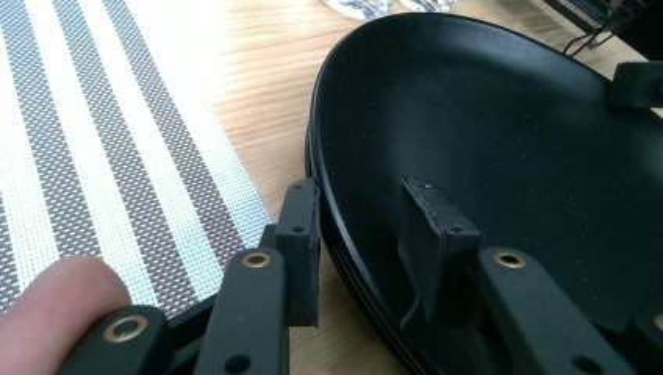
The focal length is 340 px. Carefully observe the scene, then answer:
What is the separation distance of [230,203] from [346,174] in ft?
0.169

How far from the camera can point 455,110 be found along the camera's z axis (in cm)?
18.9

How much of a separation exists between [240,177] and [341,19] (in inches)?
6.30

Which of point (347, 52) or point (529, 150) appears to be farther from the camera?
point (529, 150)

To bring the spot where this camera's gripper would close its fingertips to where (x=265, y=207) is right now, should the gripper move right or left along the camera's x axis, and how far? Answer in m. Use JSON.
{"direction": "left", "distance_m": 0.037}

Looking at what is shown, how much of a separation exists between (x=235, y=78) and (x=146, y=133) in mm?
57

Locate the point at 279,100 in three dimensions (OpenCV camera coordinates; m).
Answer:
(-0.028, -0.046, 0.182)

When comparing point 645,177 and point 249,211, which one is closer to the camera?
point 249,211

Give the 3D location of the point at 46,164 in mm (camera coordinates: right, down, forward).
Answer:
(-109, -9, 128)

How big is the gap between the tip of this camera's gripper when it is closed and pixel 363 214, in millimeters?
4

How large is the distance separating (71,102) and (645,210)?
286 mm

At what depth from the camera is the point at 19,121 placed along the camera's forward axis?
135 millimetres

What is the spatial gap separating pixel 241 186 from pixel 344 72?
6.6 cm

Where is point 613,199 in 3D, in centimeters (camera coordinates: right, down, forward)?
(15.4, 0.7, 18.3)

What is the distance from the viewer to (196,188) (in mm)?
140

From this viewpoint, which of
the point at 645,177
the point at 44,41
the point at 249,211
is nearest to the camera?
the point at 249,211

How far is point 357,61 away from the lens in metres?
0.155

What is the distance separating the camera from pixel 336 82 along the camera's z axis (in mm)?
138

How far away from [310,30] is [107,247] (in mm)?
179

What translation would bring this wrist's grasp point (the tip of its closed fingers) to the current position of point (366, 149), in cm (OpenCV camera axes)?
(0.6, -2.4, 3.1)

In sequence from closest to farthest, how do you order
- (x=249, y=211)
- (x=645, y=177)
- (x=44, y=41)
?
(x=249, y=211), (x=44, y=41), (x=645, y=177)

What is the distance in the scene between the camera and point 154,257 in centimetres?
12.1

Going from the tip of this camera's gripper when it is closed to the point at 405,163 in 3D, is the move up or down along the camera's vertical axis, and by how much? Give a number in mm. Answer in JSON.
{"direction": "up", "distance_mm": 19}

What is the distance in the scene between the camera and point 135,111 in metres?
0.152

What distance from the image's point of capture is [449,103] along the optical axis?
0.189 meters

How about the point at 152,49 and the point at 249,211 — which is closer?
the point at 249,211

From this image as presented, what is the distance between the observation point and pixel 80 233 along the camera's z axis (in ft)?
0.387
